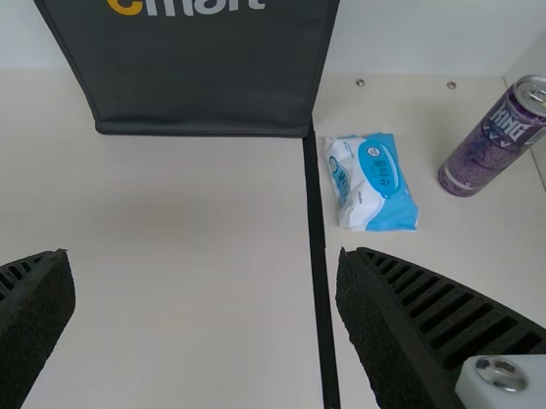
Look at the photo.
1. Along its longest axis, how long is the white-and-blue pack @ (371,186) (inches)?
4.7 inches.
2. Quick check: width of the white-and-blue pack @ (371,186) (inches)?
3.2 inches.
